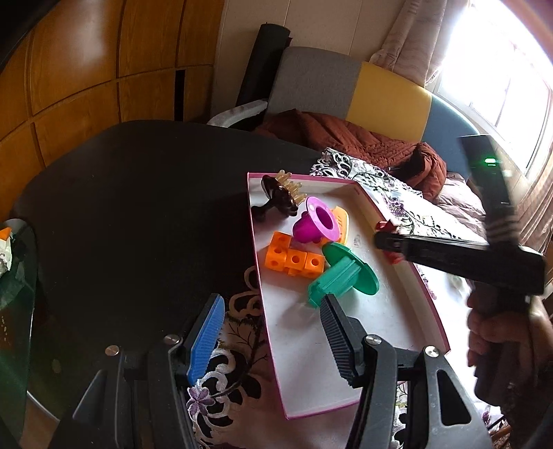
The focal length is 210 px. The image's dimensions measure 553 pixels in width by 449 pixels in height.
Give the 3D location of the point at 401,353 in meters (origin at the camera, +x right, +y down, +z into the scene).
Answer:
(0.054, 0.047, 0.068)

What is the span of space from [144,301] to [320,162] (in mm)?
420

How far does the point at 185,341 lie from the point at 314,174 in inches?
14.75

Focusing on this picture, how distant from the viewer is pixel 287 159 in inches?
16.64

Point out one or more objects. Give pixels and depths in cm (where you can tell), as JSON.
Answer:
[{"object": "rust jacket", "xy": [363, 142], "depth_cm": 71.0}, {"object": "magenta funnel", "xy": [320, 225], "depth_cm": 21.9}, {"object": "dark round table", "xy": [138, 207], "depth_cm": 26.3}, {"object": "red block", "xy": [385, 226], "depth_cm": 20.5}, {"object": "cluttered glass side table", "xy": [14, 276]}]

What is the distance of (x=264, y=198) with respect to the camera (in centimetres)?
30.9

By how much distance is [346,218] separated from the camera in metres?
0.267

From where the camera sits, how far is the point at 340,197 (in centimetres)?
34.6

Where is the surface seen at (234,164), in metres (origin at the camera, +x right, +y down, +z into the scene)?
(-0.071, -0.145, 0.377)

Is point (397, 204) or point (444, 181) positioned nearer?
point (397, 204)

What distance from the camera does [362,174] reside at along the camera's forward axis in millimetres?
428

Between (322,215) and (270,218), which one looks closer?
(322,215)

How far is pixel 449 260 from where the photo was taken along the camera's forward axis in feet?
0.334

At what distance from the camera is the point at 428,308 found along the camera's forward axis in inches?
7.68

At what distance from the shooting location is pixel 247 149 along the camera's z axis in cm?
43.1

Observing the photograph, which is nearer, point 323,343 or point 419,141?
point 323,343

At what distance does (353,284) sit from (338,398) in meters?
0.114

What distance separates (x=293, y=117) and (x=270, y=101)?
239mm
